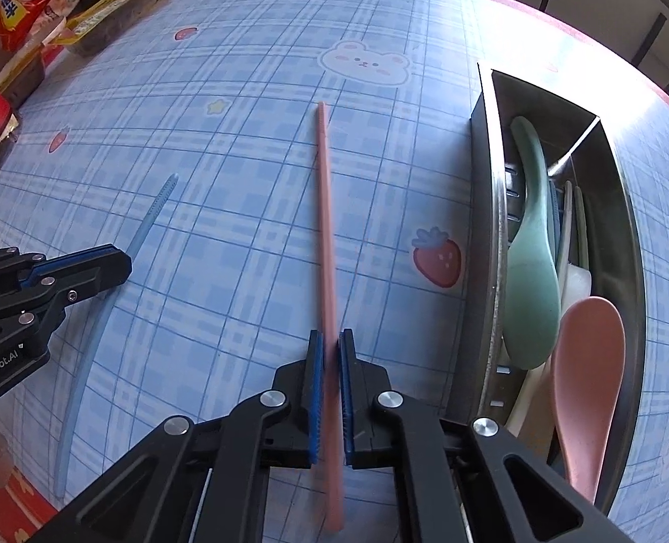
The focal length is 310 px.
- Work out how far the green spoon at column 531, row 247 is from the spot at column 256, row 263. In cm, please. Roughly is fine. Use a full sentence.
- The green spoon at column 531, row 247 and the spot at column 256, row 263 sit about 12 centimetres from each other.
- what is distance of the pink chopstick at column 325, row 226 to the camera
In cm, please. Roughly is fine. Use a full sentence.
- The estimated depth of the pink chopstick at column 325, row 226 from the camera is 15 centimetres.
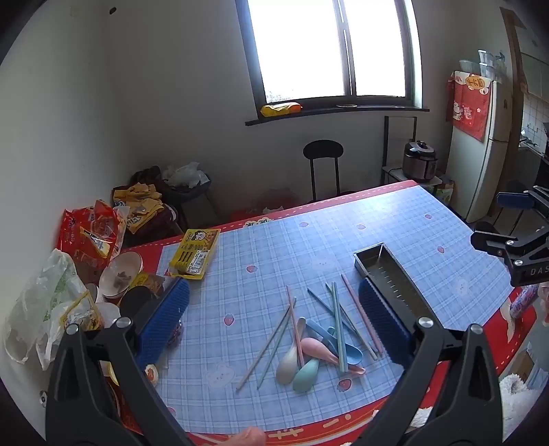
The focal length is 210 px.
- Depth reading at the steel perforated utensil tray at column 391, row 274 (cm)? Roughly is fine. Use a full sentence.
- The distance between the lens and the steel perforated utensil tray at column 391, row 274 is 46 centimetres.
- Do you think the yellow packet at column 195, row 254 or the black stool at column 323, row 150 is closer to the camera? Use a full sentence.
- Comparing the yellow packet at column 195, row 254 with the black stool at column 323, row 150, the nearer to the camera is the yellow packet.
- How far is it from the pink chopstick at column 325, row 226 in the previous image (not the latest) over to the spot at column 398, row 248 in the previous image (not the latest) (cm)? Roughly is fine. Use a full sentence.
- Between the pink chopstick at column 325, row 226 in the previous image (not the latest) and the spot at column 398, row 248 in the previous image (not the latest), the distance is 4 centimetres.
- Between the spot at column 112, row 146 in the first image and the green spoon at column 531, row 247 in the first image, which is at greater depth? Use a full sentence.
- Checking the spot at column 112, row 146 in the first image against the green spoon at column 531, row 247 in the first image, the farther from the camera turns out to be the spot at column 112, row 146 in the first image.
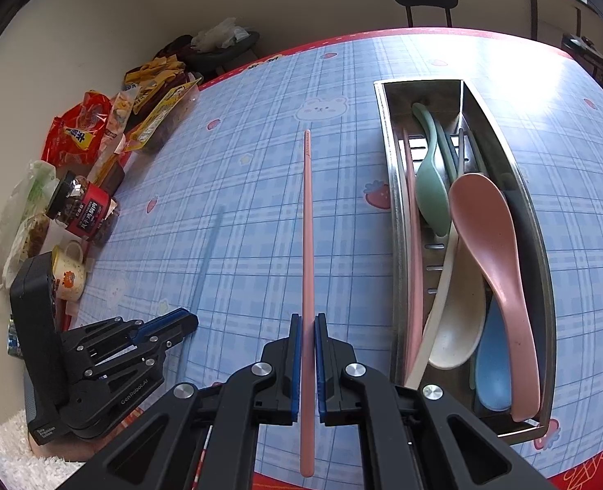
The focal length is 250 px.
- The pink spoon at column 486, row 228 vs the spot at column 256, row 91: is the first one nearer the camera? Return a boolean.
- True
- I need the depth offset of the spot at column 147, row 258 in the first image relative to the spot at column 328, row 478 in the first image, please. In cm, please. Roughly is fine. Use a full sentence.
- The front-to-back separation from the spot at column 328, row 478 in the first image back to the spot at column 147, row 258 in the first image is 3 centimetres.
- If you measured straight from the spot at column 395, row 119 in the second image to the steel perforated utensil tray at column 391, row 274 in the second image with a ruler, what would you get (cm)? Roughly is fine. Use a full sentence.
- The direct distance between the spot at column 395, row 119 in the second image and the steel perforated utensil tray at column 391, row 274 in the second image works out to 144 centimetres.
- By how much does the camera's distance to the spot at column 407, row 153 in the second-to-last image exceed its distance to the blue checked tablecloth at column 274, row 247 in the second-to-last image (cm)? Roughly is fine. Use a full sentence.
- Seen from the camera, the spot at column 407, row 153 in the second-to-last image lies further off than the blue checked tablecloth at column 274, row 247 in the second-to-last image by about 64 centimetres.
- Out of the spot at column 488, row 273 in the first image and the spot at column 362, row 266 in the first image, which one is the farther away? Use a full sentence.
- Of the spot at column 488, row 273 in the first image and the spot at column 362, row 266 in the first image, the camera is farther from the spot at column 362, row 266 in the first image.
